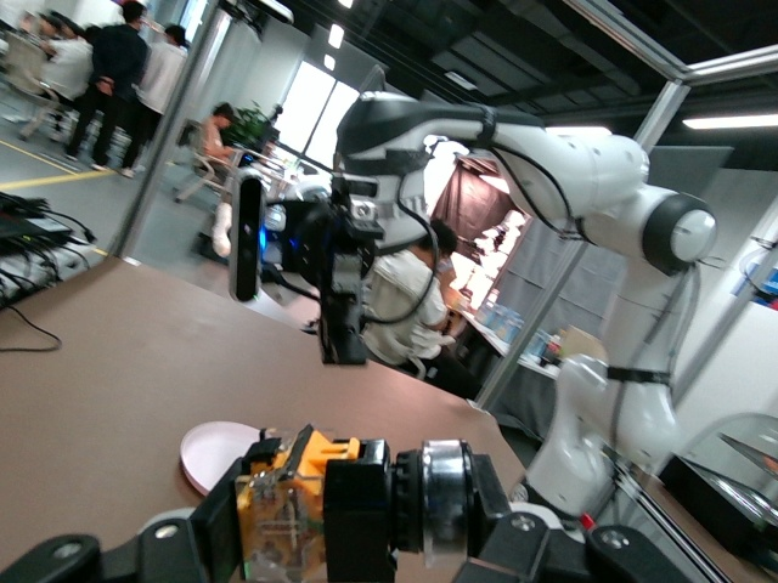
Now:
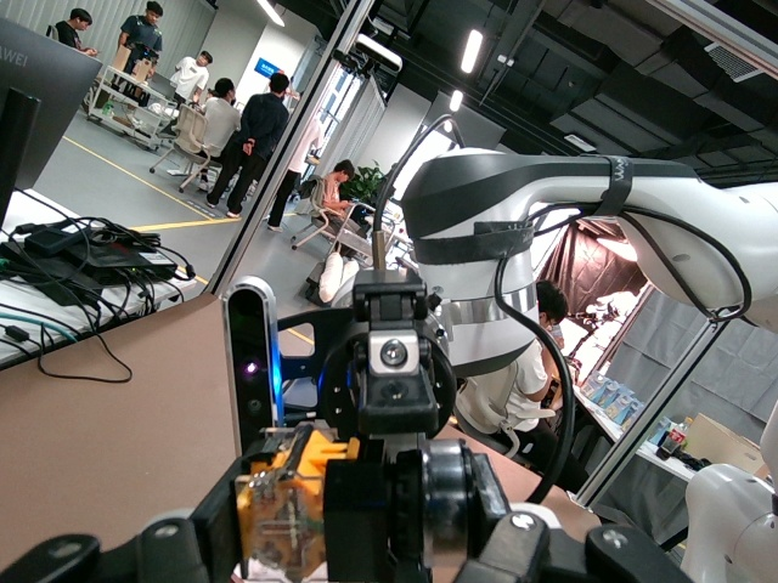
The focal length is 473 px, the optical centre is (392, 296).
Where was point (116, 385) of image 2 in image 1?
[46, 353]
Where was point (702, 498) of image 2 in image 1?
[565, 382]
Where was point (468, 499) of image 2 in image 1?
on the gripper
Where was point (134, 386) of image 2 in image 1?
[64, 352]
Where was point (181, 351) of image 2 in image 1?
[101, 315]
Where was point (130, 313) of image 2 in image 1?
[37, 284]
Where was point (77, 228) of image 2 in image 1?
out of view
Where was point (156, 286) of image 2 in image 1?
[55, 253]
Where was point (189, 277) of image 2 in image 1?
[88, 242]
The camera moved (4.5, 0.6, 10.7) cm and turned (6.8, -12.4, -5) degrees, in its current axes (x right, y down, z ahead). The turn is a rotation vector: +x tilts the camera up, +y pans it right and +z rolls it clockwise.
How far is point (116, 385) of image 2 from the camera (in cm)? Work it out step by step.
Same point in image 1: (46, 353)
Lens distortion: small
With the camera's turn undone = (46, 353) rotated by (-6.8, 12.4, 5) degrees = (174, 377)
Shift in x = 174 − 116 = 58 px
Pixels from centre = 174 − 392 = -218 px
Depth = (focal length × move right − pixels from centre × move ahead) / shift = (473 × 4.5 − (-218) × 10.7) / 58 = (2128.5 − (-2332.6)) / 58 = 4461.1 / 58 = 76.9 cm
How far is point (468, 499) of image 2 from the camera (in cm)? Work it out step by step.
Same point in image 1: it moves with the camera, so can't triangulate
Depth ≈ 12.7 cm
